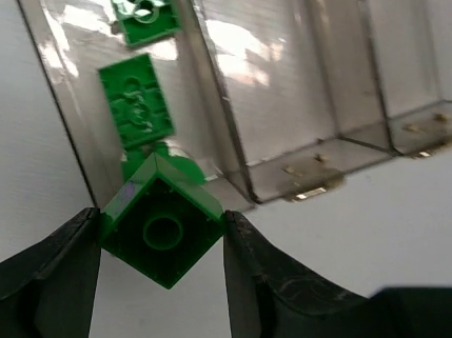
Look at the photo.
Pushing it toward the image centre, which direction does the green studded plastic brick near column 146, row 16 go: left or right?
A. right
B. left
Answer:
A
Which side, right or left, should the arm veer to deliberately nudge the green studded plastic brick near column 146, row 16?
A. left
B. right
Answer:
A
